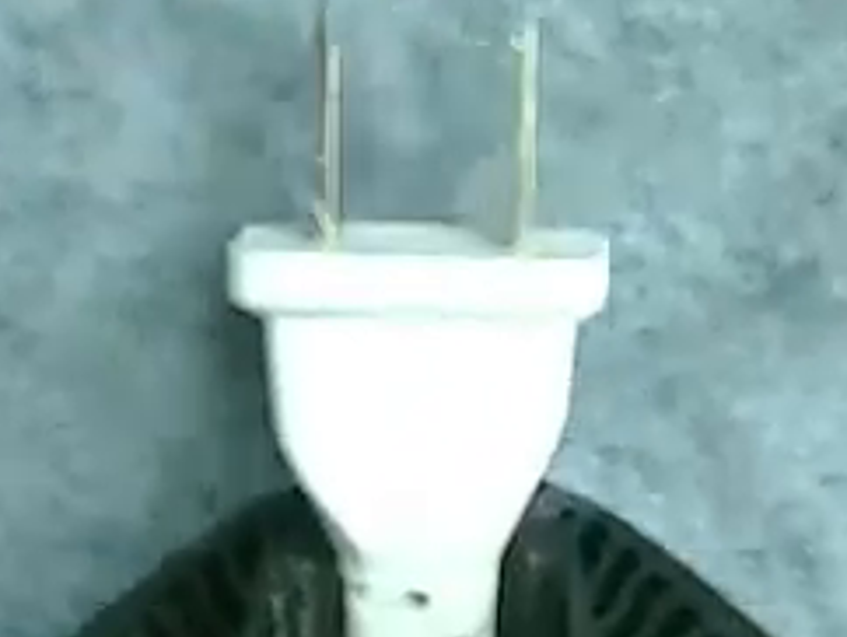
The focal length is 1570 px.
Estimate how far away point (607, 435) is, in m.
0.122
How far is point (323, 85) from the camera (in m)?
0.110
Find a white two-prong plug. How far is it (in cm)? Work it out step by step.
Position in the image: (425, 390)
Opposite edges: (283, 448), (573, 368)
Apparent span = sqrt((573 - 283)^2 + (448 - 368)^2) = 301 px
True span: about 2.0 cm
Depth = focal length * true span / apparent span = 1570 * 2.0 / 301 = 10.4 cm
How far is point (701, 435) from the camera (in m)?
0.122
